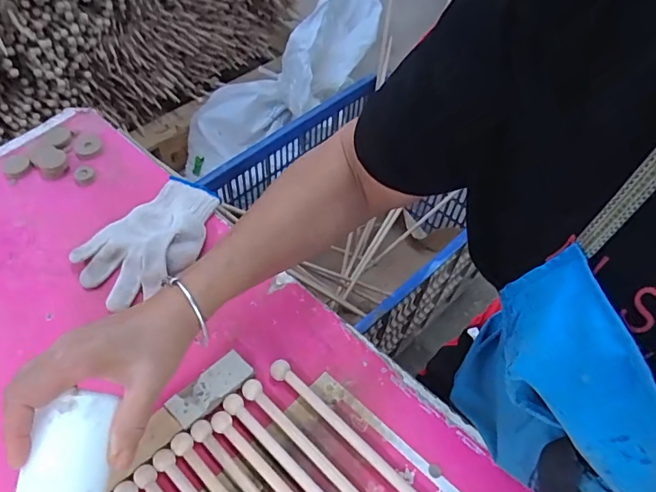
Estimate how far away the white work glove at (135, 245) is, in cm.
52.6
